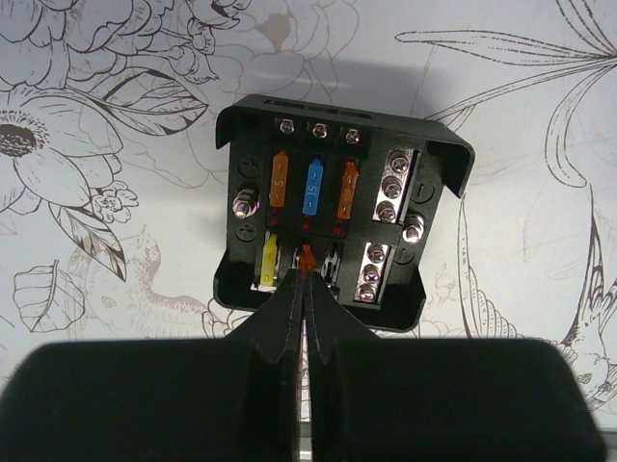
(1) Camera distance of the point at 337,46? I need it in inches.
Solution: The point at 337,46 lies at roughly 5.6 in from the camera.
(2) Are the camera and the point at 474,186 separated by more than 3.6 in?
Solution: yes
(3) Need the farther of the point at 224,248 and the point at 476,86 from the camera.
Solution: Seen from the camera, of the point at 224,248 and the point at 476,86 the further one is the point at 224,248.
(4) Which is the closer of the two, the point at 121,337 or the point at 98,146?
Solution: Out of the point at 121,337 and the point at 98,146, closest to the camera is the point at 98,146.
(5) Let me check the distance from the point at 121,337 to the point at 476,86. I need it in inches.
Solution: Taking depth into account, the point at 121,337 and the point at 476,86 are 8.9 in apart.
